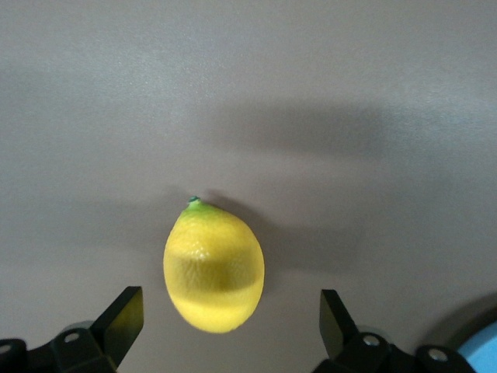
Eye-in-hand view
The lateral move that lines the hand up with the yellow lemon at <213, 252> is 1.1 cm left.
In this camera frame, the fingers aim at the yellow lemon at <213, 252> once they move up.
The approach-axis offset between the TCP and the yellow lemon at <213, 252> is 0.8 cm.
